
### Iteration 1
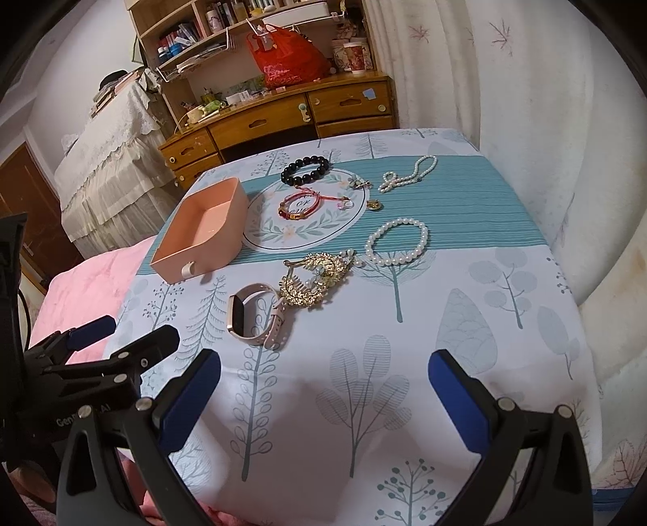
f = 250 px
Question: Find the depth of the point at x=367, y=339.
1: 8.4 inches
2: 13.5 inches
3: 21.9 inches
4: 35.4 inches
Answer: 1: 8.4 inches

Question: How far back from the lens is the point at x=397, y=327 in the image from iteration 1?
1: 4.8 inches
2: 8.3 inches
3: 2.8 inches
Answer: 2: 8.3 inches


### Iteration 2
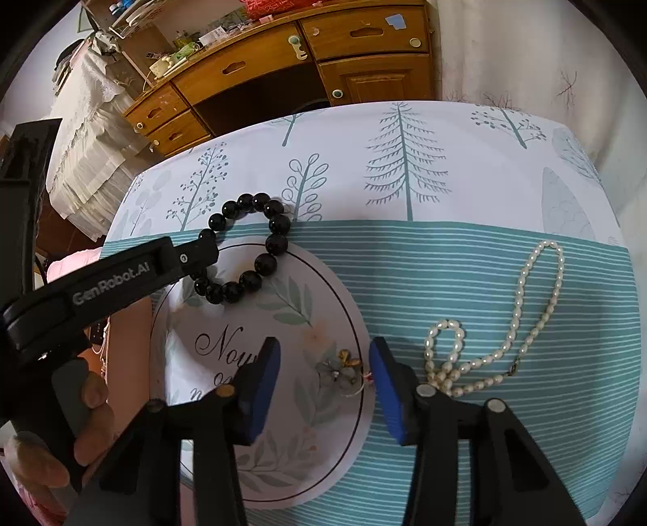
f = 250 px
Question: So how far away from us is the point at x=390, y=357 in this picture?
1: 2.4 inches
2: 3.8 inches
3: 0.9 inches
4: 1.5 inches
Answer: 2: 3.8 inches

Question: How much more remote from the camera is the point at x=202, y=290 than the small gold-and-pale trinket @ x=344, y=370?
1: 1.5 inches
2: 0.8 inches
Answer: 1: 1.5 inches

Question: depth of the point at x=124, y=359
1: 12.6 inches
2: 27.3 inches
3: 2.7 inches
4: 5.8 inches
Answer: 4: 5.8 inches

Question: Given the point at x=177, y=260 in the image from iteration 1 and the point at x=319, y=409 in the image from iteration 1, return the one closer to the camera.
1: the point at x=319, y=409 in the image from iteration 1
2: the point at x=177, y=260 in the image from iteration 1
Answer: 1: the point at x=319, y=409 in the image from iteration 1

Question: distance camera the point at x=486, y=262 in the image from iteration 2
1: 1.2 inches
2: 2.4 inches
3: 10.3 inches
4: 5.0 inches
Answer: 4: 5.0 inches

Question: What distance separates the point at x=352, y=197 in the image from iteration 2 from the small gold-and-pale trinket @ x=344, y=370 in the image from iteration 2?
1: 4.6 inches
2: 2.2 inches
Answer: 1: 4.6 inches

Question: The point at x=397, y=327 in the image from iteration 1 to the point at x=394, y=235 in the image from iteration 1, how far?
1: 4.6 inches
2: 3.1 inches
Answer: 1: 4.6 inches

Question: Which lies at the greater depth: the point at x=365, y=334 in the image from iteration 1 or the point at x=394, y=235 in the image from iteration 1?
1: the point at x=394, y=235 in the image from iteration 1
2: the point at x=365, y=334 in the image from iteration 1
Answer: 1: the point at x=394, y=235 in the image from iteration 1

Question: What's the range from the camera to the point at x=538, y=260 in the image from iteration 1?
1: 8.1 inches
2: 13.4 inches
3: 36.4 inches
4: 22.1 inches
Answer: 1: 8.1 inches

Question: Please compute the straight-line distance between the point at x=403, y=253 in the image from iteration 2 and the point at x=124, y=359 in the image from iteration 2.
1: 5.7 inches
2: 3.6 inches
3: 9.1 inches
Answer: 3: 9.1 inches

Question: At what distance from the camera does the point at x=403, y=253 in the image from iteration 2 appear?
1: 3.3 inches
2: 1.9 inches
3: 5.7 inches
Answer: 3: 5.7 inches

